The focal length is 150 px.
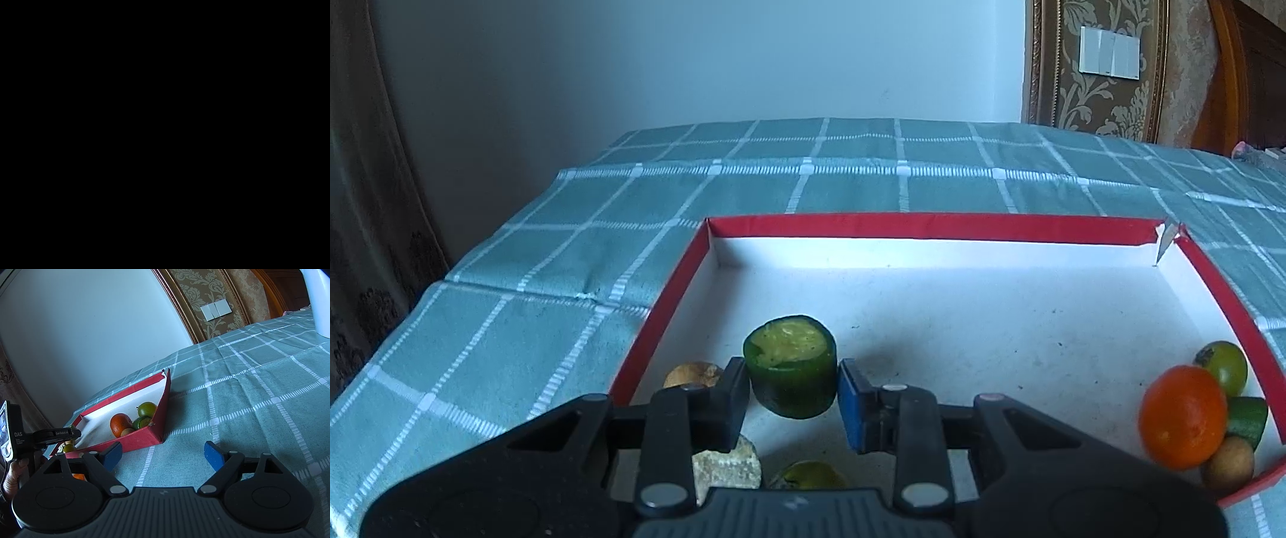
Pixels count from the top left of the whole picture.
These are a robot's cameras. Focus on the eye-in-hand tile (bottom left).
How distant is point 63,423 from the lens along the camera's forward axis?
1041 mm

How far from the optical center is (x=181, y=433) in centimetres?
20.8

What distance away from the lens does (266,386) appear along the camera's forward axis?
0.623 feet

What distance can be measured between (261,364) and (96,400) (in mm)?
623

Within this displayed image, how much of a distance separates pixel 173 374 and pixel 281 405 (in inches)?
11.93

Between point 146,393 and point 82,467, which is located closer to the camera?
point 82,467

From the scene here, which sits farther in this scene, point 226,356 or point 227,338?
point 227,338

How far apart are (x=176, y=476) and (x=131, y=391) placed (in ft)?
0.911

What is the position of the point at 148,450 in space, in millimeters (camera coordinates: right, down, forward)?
(-22, 62, 213)

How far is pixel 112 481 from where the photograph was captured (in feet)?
0.201

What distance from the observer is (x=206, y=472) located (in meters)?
0.139

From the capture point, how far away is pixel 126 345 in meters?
0.845

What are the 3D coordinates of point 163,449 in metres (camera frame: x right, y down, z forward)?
(0.001, 0.055, 0.199)

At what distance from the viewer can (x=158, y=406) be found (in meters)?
0.230

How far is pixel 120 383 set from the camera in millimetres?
675

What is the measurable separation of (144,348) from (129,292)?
0.361m

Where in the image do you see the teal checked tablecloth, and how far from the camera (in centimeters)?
[258,397], 18.2 centimeters

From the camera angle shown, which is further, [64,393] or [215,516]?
[64,393]
